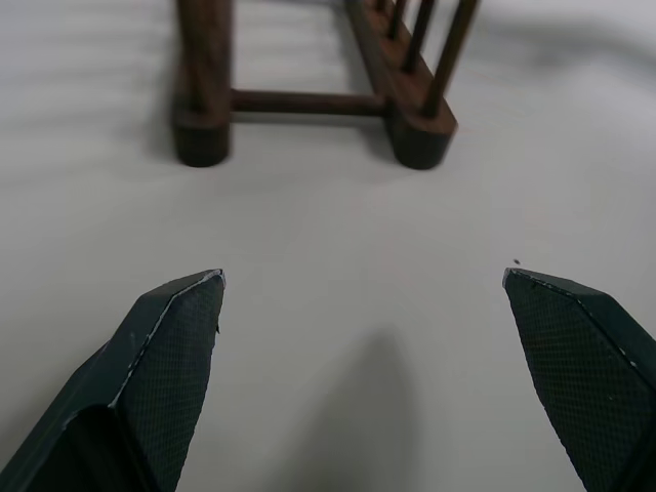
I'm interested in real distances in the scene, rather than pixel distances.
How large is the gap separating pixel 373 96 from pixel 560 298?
14.6cm

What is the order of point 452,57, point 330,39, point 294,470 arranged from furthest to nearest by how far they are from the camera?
point 330,39, point 452,57, point 294,470

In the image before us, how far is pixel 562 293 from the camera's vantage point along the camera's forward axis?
78 mm

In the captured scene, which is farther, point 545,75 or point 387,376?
point 545,75

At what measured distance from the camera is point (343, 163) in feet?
0.580

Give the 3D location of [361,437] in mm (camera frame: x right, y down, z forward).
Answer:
(9, 49, 102)

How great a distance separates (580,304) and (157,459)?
3.07 inches

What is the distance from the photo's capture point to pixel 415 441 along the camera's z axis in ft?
0.336

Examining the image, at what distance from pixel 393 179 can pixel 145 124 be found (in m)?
0.109

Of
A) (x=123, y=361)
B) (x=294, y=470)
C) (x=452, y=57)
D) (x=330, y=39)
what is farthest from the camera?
(x=330, y=39)

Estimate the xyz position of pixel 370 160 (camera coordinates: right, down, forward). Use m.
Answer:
(0.019, -0.039, 0.181)

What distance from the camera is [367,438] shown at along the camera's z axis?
102 millimetres

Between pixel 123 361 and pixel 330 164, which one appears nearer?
pixel 123 361

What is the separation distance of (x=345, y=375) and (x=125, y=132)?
0.434 ft

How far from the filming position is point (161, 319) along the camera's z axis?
6.9cm

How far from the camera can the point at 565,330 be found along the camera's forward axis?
77 mm

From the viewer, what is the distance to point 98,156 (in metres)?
0.153

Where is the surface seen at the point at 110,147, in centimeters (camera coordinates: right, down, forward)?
(-8.6, -4.0, 15.8)

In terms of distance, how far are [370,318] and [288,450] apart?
0.148ft

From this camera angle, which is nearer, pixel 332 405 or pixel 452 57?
pixel 332 405

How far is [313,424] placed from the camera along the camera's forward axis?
102 mm

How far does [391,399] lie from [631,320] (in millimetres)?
61

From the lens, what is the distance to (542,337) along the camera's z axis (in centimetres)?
8.6
